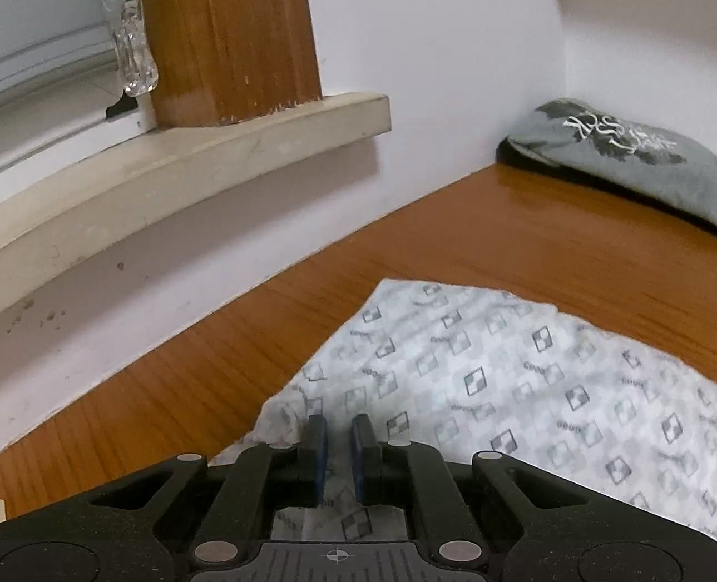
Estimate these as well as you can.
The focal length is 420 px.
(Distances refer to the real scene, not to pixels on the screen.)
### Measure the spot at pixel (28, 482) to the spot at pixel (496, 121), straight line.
55.8cm

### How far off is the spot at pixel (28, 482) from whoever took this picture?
15.3cm

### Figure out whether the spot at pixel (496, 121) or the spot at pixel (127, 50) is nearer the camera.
The spot at pixel (127, 50)

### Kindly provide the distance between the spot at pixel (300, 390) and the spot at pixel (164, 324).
12.0cm

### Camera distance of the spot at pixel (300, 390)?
17.6cm

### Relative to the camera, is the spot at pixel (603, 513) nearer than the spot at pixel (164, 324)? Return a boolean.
True

